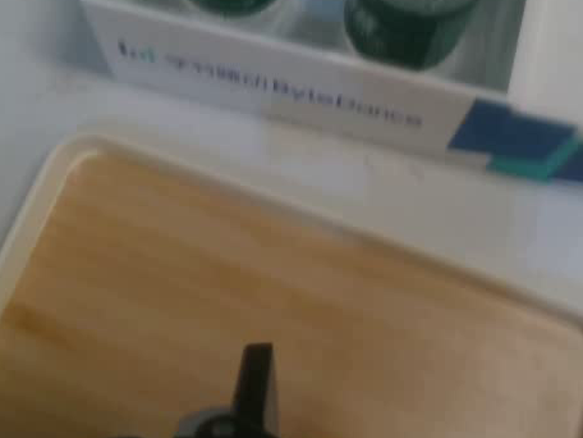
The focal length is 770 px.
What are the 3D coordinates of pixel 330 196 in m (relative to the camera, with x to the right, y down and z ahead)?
(0.020, -0.012, 0.402)

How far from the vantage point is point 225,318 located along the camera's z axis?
382 millimetres

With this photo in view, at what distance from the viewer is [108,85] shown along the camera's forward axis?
41.3 centimetres

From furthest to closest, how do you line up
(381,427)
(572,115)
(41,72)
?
(41,72), (381,427), (572,115)

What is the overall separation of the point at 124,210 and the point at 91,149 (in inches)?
1.42

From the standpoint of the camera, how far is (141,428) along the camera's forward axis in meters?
0.37

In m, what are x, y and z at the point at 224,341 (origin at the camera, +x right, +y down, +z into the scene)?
(-0.033, 0.060, 0.379)

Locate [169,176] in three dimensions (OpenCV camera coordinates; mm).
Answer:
(-63, -22, 398)

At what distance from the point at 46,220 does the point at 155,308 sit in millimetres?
71

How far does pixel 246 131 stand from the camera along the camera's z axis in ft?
1.34

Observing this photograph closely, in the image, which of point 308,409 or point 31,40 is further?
point 31,40

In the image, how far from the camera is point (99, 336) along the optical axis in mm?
378

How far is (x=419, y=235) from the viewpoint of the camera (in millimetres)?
398

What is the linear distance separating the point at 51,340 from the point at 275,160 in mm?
142

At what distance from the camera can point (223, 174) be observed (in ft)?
1.31

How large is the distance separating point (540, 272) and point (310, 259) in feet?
0.39

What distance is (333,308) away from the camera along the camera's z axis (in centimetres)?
38.5

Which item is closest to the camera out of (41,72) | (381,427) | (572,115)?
(572,115)

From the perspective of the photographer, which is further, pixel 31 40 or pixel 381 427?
pixel 31 40

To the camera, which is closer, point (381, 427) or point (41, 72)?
point (381, 427)

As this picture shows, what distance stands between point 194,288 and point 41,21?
6.66 inches

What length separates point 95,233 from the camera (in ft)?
1.28

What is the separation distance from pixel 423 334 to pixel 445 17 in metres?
0.15
